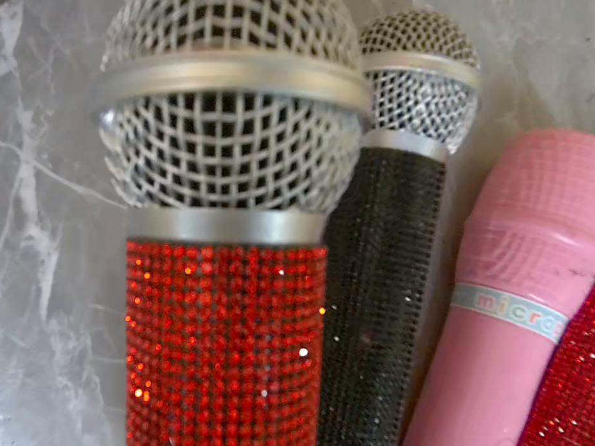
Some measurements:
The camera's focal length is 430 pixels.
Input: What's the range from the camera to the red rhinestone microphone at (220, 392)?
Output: It's 6.4 centimetres away.
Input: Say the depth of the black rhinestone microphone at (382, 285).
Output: 14.1 centimetres or so.
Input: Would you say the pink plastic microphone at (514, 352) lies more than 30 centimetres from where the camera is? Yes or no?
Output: No
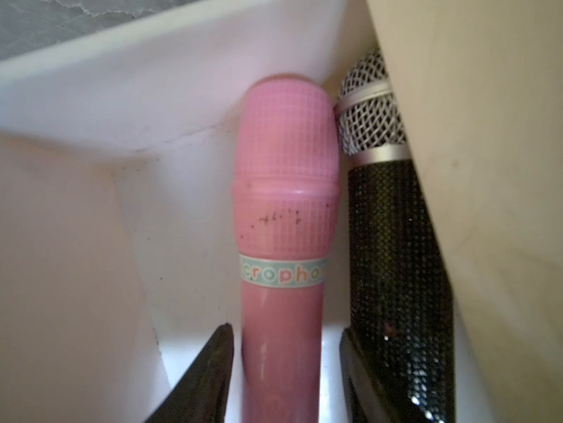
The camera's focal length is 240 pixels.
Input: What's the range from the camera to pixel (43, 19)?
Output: It's 19.6 centimetres away.
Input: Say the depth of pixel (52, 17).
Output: 19.7 centimetres or so.
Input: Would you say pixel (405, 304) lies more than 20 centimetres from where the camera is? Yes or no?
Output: No
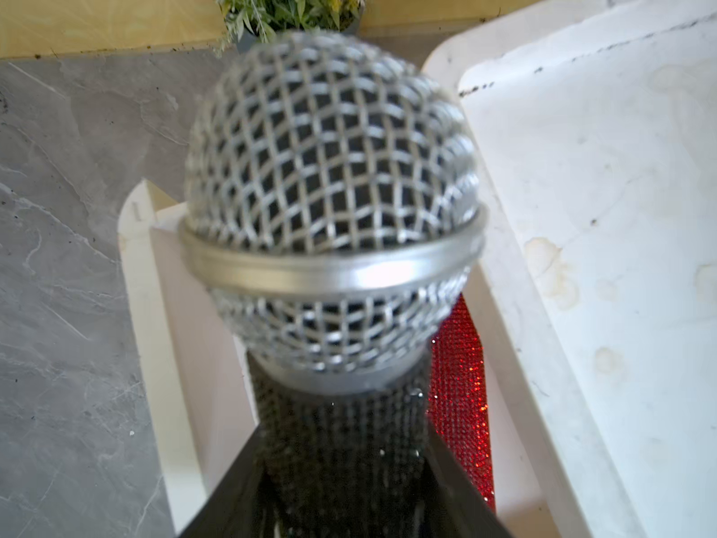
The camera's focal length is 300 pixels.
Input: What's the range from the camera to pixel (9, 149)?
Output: It's 31.6 centimetres away.
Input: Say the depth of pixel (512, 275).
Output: 10.9 centimetres or so.
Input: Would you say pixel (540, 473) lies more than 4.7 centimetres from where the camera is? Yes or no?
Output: Yes
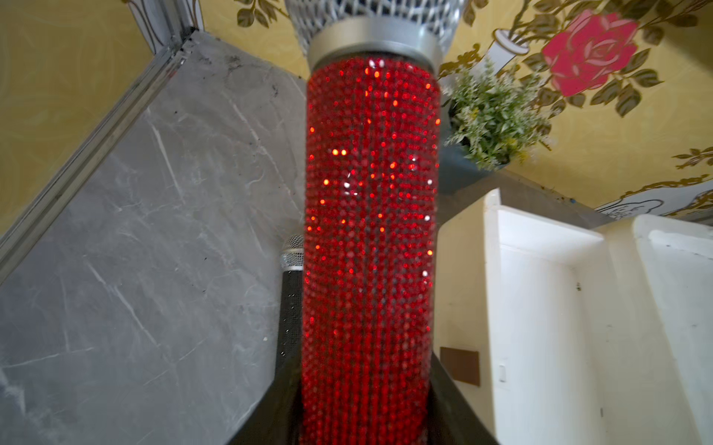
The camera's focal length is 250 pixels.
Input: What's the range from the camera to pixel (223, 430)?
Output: It's 27.5 centimetres away.
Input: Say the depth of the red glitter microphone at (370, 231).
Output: 5.9 centimetres or so.
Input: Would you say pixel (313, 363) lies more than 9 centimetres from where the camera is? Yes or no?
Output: No
